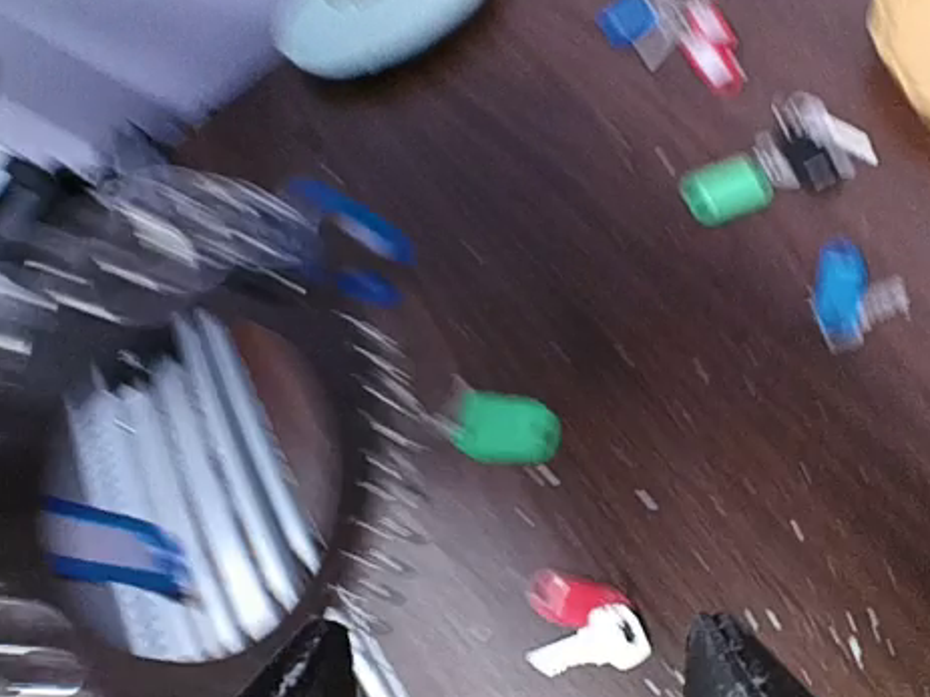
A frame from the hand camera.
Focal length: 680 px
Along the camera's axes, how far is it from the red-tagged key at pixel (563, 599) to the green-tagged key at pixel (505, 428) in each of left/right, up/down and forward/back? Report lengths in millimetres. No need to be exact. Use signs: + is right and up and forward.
-27, +71, +51
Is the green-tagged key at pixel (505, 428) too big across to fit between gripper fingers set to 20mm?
Yes.
